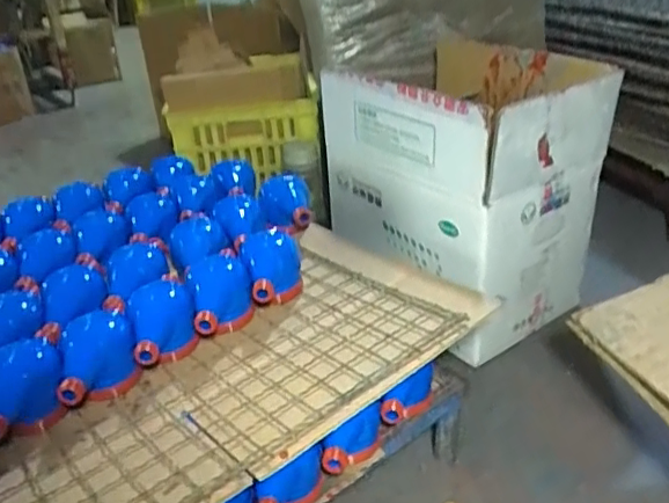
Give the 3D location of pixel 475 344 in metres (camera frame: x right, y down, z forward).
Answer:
(0.234, 0.155, 1.072)

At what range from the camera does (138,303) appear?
782 mm

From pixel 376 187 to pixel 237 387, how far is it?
497 mm

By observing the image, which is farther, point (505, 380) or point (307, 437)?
point (505, 380)

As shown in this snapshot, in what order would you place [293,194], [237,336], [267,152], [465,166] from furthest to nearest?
[267,152] > [293,194] > [465,166] > [237,336]

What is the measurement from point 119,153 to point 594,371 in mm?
1763

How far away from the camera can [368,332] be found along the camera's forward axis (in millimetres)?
794

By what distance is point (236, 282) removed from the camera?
85.3 centimetres

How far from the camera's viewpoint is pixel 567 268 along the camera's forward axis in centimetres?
112.3

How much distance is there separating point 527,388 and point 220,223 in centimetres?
55.4

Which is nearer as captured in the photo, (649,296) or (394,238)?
(649,296)

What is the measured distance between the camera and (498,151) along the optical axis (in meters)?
0.881

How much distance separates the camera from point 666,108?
1244mm

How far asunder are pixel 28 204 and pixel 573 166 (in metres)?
0.844

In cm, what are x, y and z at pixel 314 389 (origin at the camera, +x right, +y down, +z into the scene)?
(-2.2, 15.3, 71.3)

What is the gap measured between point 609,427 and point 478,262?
0.311 metres

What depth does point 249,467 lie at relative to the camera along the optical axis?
61.7 centimetres

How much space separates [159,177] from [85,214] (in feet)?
0.570

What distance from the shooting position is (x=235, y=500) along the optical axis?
60.7 cm

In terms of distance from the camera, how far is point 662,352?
0.784 m

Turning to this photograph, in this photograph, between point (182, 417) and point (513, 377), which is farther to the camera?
point (513, 377)

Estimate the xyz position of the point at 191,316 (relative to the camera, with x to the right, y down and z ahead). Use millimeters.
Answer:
(-178, 82, 803)

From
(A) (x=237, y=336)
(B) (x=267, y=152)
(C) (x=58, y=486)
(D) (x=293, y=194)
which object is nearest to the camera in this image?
(C) (x=58, y=486)
